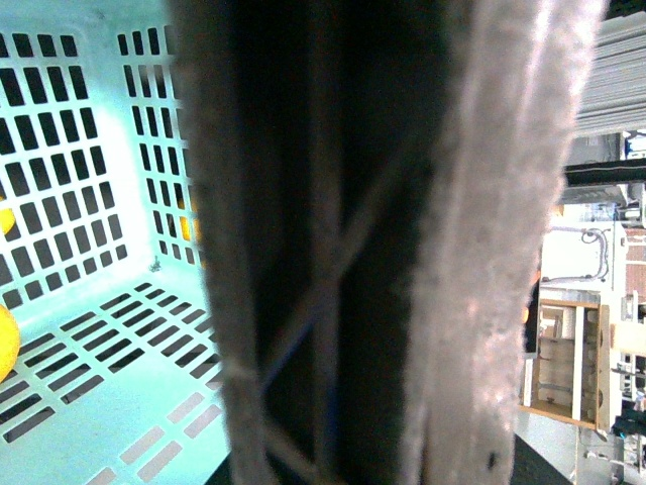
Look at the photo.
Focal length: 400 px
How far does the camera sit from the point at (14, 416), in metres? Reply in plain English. The point at (14, 416) has a depth from the camera of 0.191 metres.
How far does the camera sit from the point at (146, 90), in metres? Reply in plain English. The point at (146, 90) has a depth from the camera of 0.222 metres.
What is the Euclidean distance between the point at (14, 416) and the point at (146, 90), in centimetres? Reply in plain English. A straight line from the point at (14, 416) to the point at (146, 90) would be 17.8 centimetres long.
